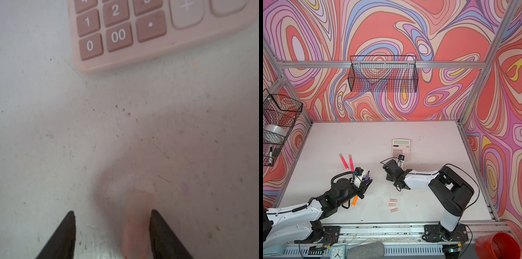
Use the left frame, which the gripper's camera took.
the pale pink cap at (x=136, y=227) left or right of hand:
right
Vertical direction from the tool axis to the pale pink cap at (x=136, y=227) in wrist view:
down
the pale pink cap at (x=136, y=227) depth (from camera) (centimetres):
10.2
